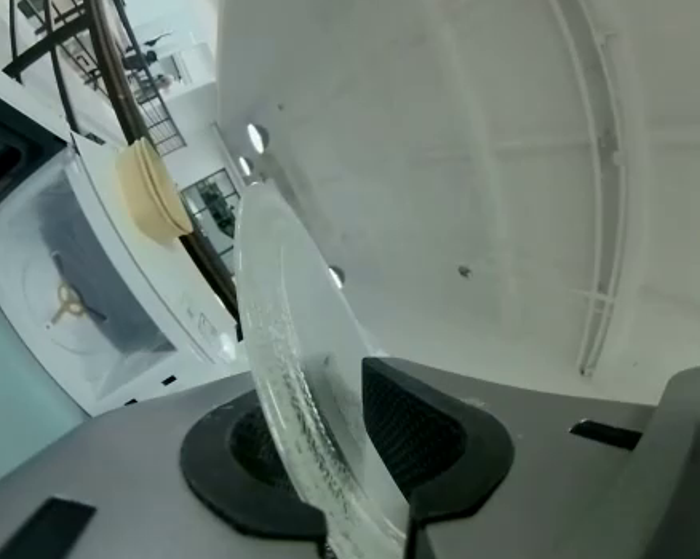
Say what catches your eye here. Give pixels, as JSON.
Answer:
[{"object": "small three-armed hub", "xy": [66, 302]}]

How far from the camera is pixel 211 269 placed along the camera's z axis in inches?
31.40

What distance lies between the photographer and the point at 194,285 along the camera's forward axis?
431 millimetres

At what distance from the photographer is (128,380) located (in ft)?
0.895

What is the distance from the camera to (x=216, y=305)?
20.16 inches

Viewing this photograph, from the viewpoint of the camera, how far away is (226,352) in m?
0.407
